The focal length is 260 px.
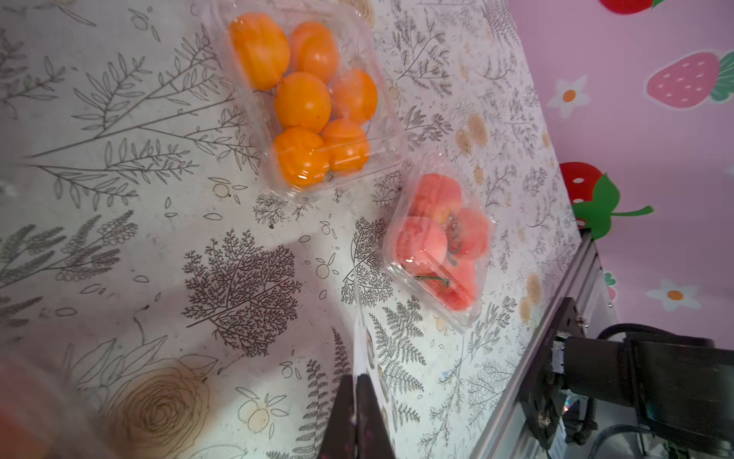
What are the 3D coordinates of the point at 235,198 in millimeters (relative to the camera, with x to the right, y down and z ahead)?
(-66, -20, 139)

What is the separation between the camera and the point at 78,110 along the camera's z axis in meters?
0.11

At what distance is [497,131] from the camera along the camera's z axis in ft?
1.12

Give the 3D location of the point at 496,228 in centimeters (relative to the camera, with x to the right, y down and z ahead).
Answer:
(16.4, -1.0, 30.5)

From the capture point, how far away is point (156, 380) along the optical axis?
110 mm

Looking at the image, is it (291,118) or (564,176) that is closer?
(291,118)

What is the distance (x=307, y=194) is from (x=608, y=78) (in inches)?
21.10

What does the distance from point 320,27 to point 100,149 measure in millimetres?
133

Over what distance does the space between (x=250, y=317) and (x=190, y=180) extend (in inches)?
2.83

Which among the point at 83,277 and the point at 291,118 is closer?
the point at 83,277

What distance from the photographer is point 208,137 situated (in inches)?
5.35

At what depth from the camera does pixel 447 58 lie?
11.52 inches

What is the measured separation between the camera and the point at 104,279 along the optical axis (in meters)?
0.10

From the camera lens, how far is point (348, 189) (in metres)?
0.18

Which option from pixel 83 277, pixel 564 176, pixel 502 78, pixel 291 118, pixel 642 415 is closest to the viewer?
pixel 83 277

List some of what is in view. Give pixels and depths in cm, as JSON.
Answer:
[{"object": "small peach-pink box", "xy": [440, 245], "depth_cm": 17.7}]

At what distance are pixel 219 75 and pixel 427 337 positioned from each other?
0.22 m

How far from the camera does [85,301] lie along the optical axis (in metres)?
0.10
